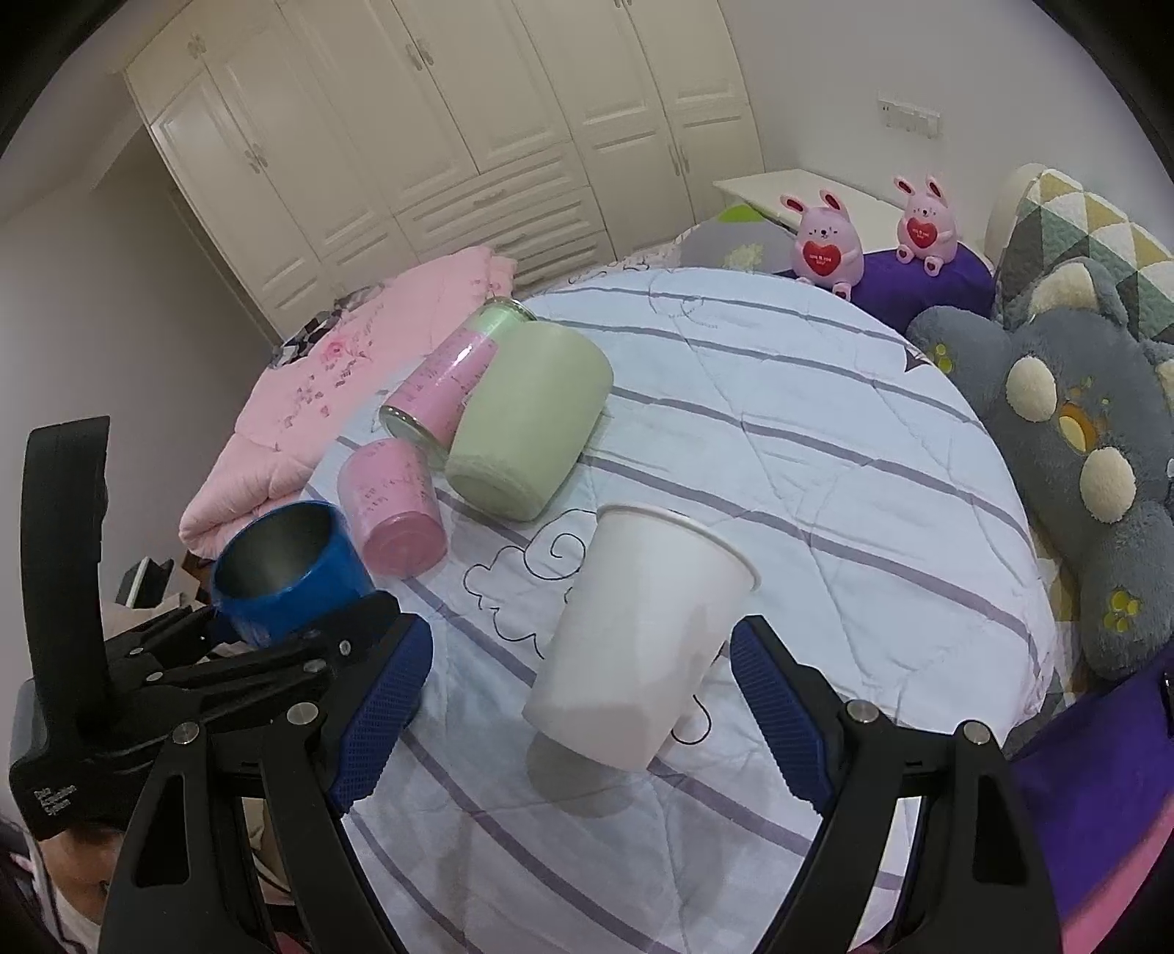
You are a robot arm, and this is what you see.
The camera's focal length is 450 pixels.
If you spun the picture half a turn, which of the green cup at 527,422 or the white paper cup at 658,594 would sit lower in the frame?
the green cup
Viewing this photo on a small screen that starts at the top and scrolls down, which of the green cup at 527,422 or the white paper cup at 658,594 comes into view first?
the green cup
Which border of the frame, left or right, lies furthest from the blue can at 291,568?
right
Suppose wrapping paper unrolled sideways across the frame reached the blue can at 291,568 first and the green cup at 527,422 second. Which edge, left or right, did it start at?
left
If I crop a thin strip at a time from the right side, which of the pink can at 385,481 or the white paper cup at 658,594 stays in the picture longer?
the pink can
